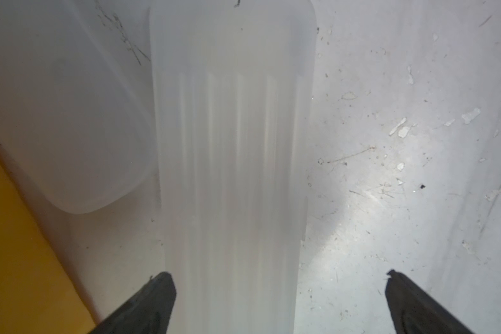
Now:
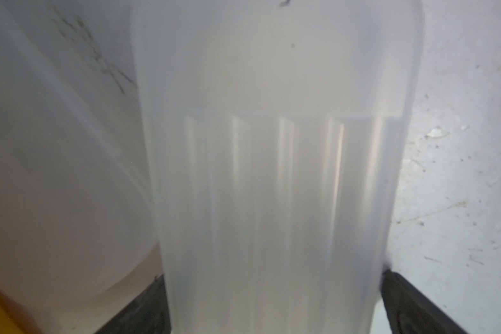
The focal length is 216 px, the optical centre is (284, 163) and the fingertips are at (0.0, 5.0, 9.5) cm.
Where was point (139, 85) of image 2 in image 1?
[152, 55]
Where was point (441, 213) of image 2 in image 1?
[358, 155]
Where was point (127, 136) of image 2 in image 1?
[141, 93]
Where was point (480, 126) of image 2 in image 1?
[378, 92]
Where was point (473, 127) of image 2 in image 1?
[373, 92]
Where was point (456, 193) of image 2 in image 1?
[367, 140]
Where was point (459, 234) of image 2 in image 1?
[372, 173]
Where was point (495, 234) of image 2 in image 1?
[398, 173]
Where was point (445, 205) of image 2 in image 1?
[360, 149]
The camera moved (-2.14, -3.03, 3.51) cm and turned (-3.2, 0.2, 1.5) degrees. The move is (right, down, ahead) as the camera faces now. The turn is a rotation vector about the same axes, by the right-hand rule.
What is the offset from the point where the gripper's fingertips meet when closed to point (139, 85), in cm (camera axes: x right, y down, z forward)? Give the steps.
In image 1: (152, 55)
Lens distortion: small, but non-square pixels can throw off triangulation
Estimated depth ≈ 7.7 cm
Right of the camera ≈ -5.1 cm
Down from the camera ≈ -2.6 cm
From the fingertips = (right, down, depth) − fingertips = (-5.1, -2.6, 7.7) − (0.0, 5.0, 9.5) = (-5.1, -7.6, -1.8) cm
Would the fingertips close on that exact spot? no
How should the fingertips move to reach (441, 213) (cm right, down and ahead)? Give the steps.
In image 1: (358, 155)
Lens distortion: small
With the camera's turn undone = (358, 155) rotated by (3.2, -0.2, -1.5) degrees = (357, 141)
Shift in x = 357 − 441 = -84 px
Pixels from centre = 357 − 284 = 73 px
Depth = (focal length × move right − pixels from centre × move ahead) / shift = (216 × (-2.14) − 73 × 3.51) / (-84) = (-462.24 − 256.23) / (-84) = -718.47 / (-84) = 8.6 cm
Right of the camera = (x − centre x) × depth / focal length = (441 − 284) × 8.6 / 216 = 6.3 cm
Down from the camera = (y − centre y) × depth / focal length = (213 − 163) × 8.6 / 216 = 2.0 cm
From the fingertips = (right, down, depth) − fingertips = (6.3, 2.0, 8.6) − (0.0, 5.0, 9.5) = (6.3, -3.0, -0.9) cm
Would the fingertips close on that exact spot? no
